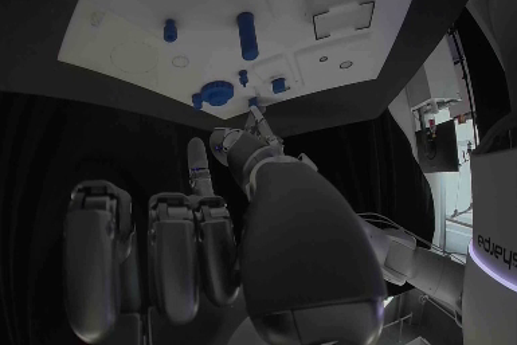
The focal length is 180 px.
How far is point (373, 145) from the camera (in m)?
1.14
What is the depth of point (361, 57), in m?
0.23
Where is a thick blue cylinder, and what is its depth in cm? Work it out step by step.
Position in the image: (245, 20)
Opposite edges: (244, 12), (251, 59)
Apparent span = sqrt((251 - 244)^2 + (59 - 12)^2) = 48 px
Actual span: about 4.1 cm
Distance = focal length * actual span / apparent span = 180 * 4.1 / 48 = 15.4 cm
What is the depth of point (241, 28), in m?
0.15
